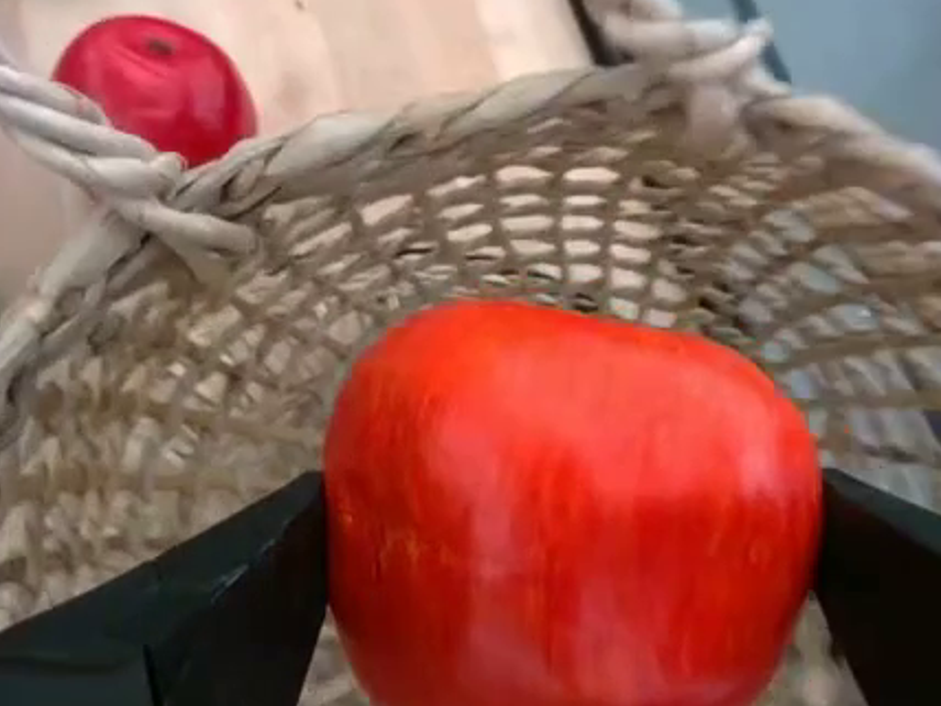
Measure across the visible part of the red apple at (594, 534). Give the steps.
True size: about 6.4 cm
Opposite edges: (328, 534), (816, 534)
Size in the image = 816 - 328 = 488 px
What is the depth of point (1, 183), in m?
0.313
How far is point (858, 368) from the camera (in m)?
0.299
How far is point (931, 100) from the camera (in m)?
1.814
